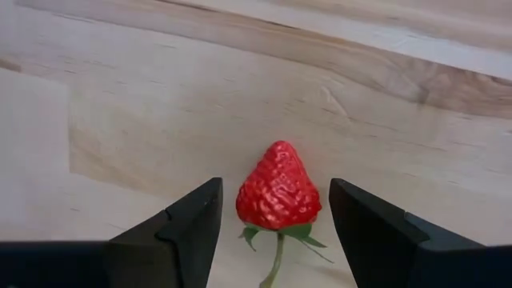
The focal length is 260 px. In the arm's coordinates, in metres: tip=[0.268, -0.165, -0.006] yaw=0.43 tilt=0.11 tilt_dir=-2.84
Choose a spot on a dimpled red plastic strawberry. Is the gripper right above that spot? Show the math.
Dimpled red plastic strawberry: pixel (278, 190)
Where the gripper would land: (282, 191)
Error right in the picture ≈ -0.001 m
Error up in the picture ≈ 0.008 m
Picture right, in the arm's axes = (cos(yaw), sin(yaw)) = (cos(0.43), sin(0.43)) = (0.909, 0.417)
Picture up, in the arm's axes = (-sin(yaw), cos(yaw)) = (-0.417, 0.909)
Move = error right * picture right + error up * picture up = -0.001 * (0.909, 0.417) + 0.008 * (-0.417, 0.909) = (-0.004, 0.007) m
Target = tip + move = (0.268, -0.165) + (-0.004, 0.007) = (0.264, -0.158) m
Distance to move = sqrt((-0.004)^2 + 0.007^2) = 0.008 m
Lined up (within 0.02 m)? 0.008 < 0.02, so yes
